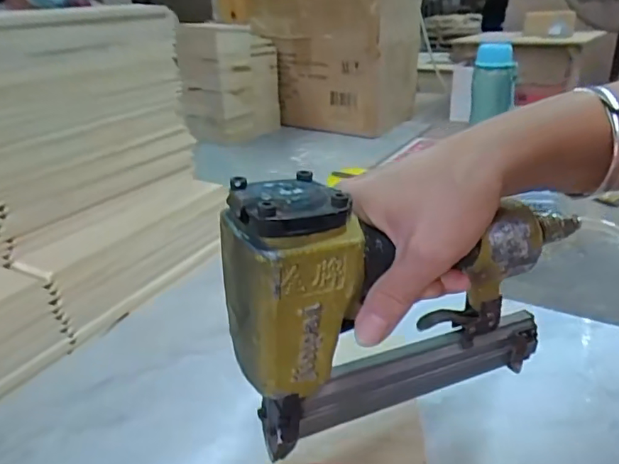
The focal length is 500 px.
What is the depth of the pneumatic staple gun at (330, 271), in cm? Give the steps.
Edge pixels: (219, 224), (580, 224)
Actual size ≈ 21.3 cm
Apparent size = 580 - 219 = 361 px
Distance from the camera = focal length * actual size / apparent size = 500 * 21.3 / 361 = 29.5 cm
